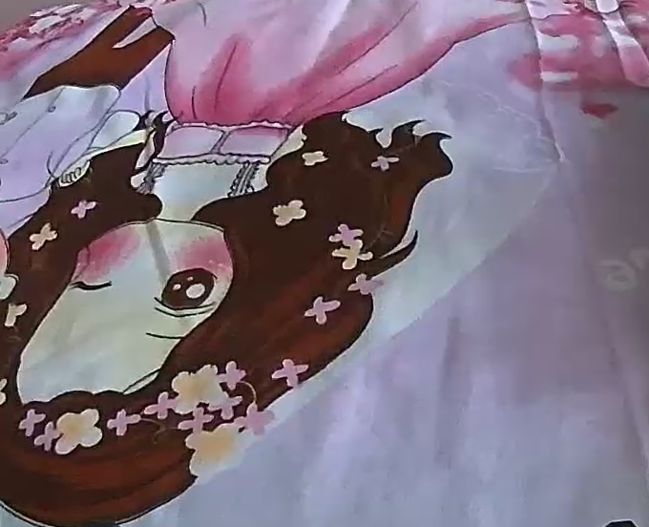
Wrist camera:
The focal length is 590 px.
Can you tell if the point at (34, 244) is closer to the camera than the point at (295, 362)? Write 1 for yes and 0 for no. 0
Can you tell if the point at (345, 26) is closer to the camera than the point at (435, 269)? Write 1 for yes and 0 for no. 0
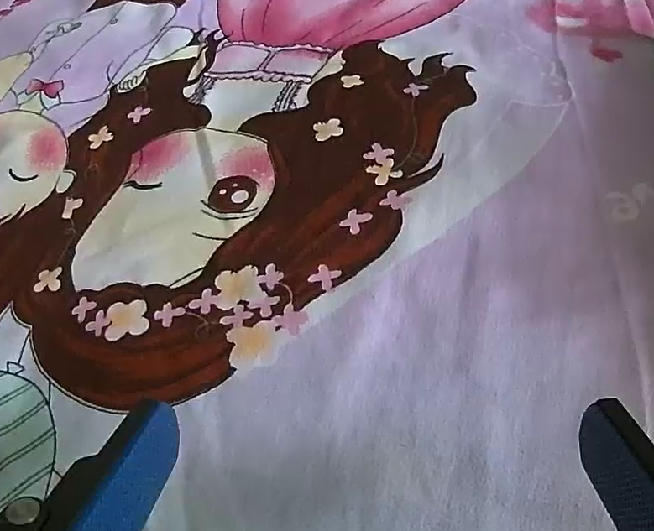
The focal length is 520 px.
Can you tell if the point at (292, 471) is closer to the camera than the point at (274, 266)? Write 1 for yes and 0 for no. 1
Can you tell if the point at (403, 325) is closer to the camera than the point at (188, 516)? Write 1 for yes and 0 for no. 0
